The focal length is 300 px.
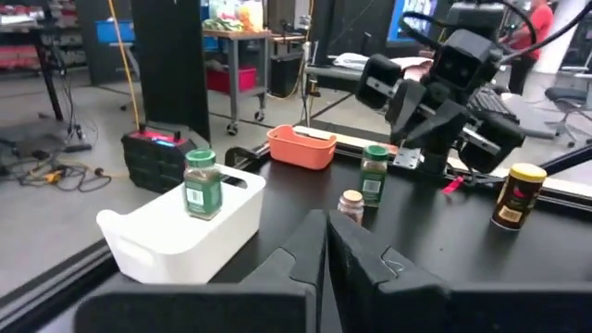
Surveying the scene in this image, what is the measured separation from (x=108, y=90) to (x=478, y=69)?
16.247 ft

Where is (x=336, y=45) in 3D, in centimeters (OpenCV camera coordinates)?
(14.1, -46.5, 112.6)

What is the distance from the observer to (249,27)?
9.514ft

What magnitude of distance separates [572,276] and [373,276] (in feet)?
1.77

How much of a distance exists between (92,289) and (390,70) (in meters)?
0.46

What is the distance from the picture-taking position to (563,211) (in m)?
0.58

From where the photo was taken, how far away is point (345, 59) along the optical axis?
1139 mm

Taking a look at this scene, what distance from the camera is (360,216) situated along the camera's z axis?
18.95 inches

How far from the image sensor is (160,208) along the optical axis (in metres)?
0.44

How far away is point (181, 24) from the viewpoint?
2.51m

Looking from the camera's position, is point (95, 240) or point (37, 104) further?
point (37, 104)

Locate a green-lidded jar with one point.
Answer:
(374, 173)

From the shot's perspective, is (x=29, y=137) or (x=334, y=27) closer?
(x=334, y=27)

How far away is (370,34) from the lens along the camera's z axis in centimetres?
115.2

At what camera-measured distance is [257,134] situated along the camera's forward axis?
316.8cm

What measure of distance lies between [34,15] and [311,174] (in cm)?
287.9

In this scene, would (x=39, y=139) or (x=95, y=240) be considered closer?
(x=95, y=240)

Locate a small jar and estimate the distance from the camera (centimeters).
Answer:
(350, 205), 46.7 centimeters

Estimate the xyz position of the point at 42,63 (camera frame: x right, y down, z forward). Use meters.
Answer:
(-2.220, -0.916, 2.568)
